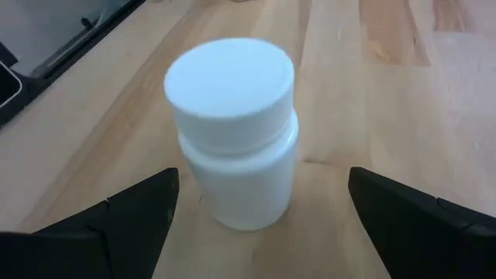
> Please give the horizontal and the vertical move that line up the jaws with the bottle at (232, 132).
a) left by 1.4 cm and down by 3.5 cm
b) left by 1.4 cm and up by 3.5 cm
b)
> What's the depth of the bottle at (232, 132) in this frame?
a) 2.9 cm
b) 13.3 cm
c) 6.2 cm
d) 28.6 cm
c)
